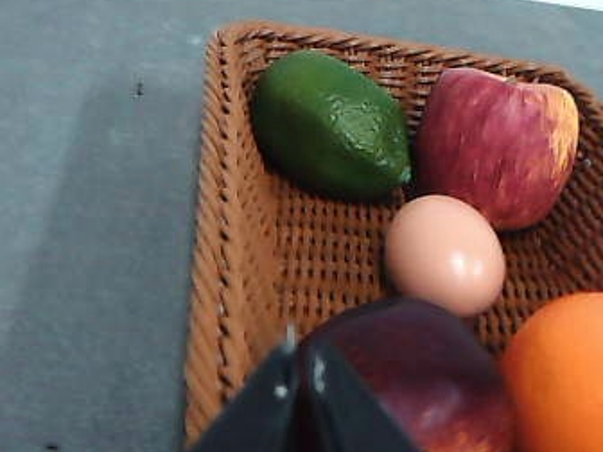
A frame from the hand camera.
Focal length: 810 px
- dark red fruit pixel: <429, 388>
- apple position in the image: <498, 144>
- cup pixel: cup not found
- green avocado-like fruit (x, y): <332, 121>
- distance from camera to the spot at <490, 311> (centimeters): 33.6
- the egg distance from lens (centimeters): 30.2
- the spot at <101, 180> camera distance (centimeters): 38.1
